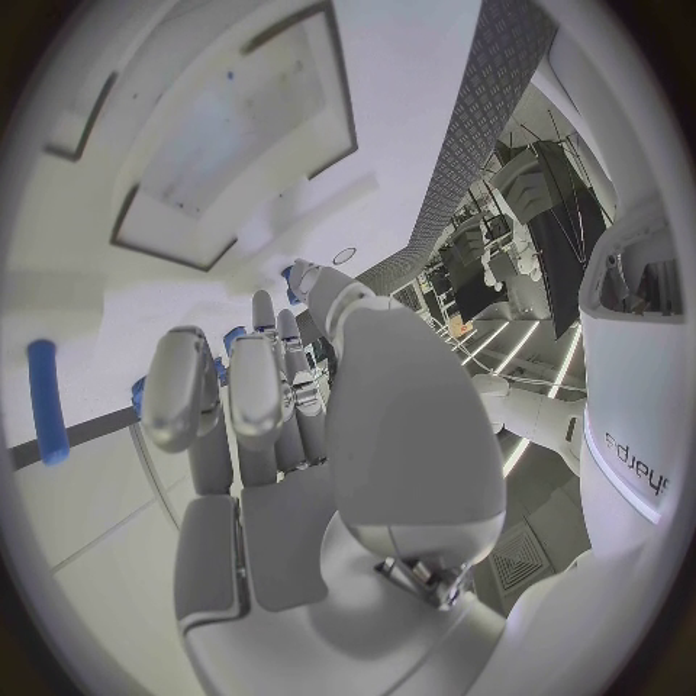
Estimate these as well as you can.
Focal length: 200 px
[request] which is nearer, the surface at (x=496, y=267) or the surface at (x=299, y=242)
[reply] the surface at (x=299, y=242)
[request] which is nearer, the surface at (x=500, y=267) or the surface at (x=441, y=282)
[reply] the surface at (x=500, y=267)
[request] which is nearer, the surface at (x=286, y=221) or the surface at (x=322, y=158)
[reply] the surface at (x=322, y=158)
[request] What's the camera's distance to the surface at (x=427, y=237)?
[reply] 0.256 m
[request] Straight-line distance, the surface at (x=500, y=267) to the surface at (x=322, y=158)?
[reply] 2.910 m
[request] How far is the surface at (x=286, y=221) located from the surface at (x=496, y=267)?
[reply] 2.884 m
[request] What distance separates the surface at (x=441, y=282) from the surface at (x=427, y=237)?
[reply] 3.331 m
